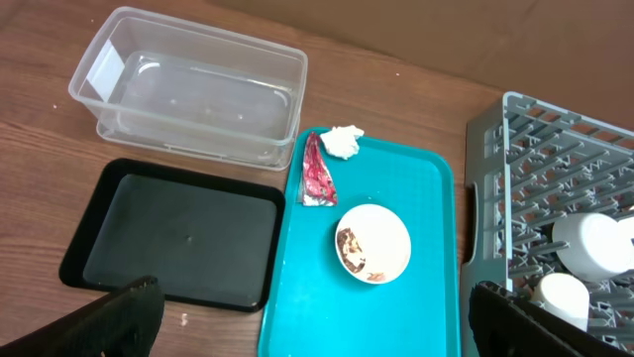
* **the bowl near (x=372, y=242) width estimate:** 12 centimetres
